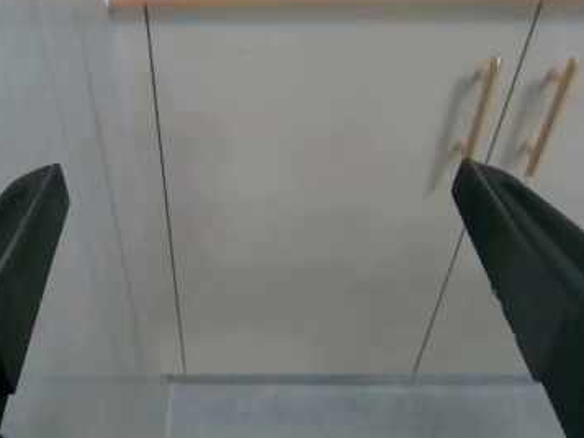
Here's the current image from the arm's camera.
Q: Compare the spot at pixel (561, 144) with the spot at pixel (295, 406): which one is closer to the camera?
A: spot at pixel (561, 144)
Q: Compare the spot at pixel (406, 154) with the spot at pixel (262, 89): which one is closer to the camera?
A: spot at pixel (262, 89)
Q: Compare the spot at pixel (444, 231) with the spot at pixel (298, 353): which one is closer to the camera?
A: spot at pixel (444, 231)
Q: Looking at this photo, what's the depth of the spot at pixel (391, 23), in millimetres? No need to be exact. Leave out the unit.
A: 514
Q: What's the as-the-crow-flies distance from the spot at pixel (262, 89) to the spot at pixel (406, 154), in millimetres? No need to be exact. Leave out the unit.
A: 192
